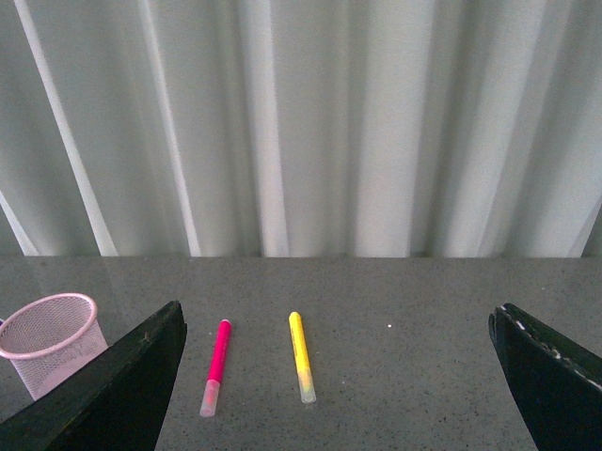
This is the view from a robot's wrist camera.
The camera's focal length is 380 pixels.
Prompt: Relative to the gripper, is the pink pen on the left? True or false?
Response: true

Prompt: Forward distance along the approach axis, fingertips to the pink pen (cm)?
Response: The fingertips would draw level with the pink pen after a forward move of 21.2 centimetres.

